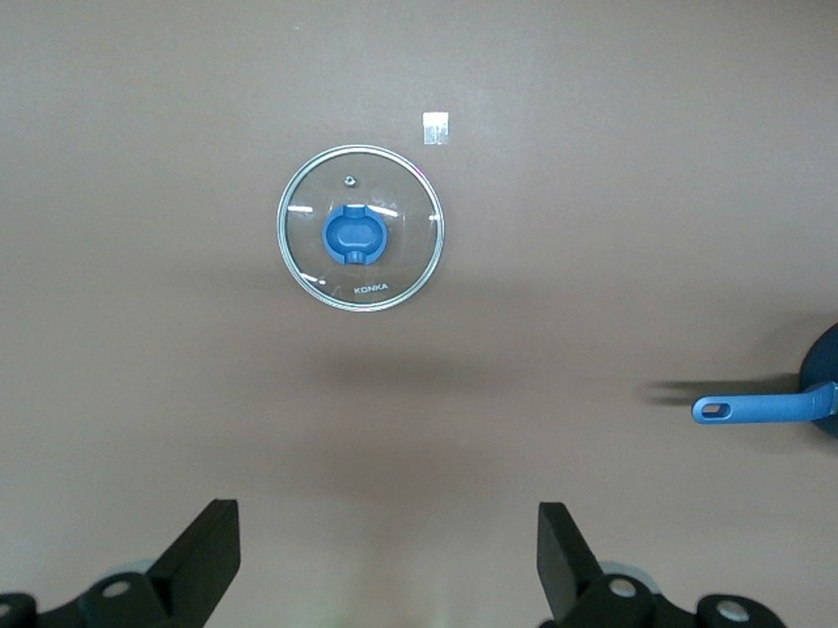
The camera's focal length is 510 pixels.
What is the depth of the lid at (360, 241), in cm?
51.9
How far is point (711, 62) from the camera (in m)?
0.493
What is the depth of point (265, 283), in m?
0.540
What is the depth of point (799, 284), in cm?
55.2
